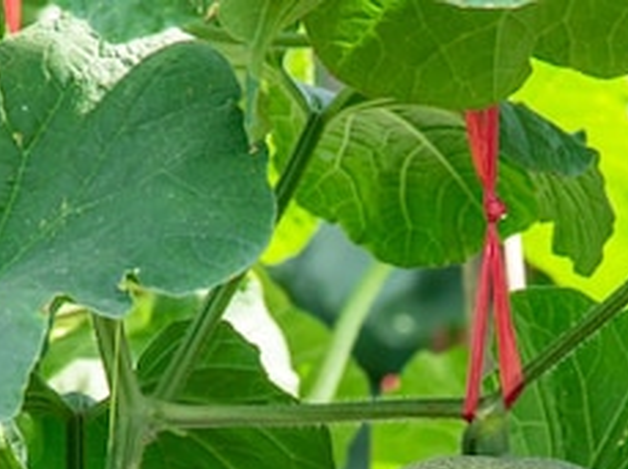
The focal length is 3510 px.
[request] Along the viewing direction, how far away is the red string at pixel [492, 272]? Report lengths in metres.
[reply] around 1.17 m
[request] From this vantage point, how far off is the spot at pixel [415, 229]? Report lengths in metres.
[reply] around 1.30 m
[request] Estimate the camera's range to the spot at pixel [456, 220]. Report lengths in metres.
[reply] around 1.30 m
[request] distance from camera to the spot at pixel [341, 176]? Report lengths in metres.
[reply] around 1.30 m
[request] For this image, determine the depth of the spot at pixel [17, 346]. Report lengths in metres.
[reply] around 0.92 m
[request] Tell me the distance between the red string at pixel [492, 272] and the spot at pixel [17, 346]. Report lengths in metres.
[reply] around 0.28 m
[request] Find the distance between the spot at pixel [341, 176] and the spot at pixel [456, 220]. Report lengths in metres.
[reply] around 0.05 m
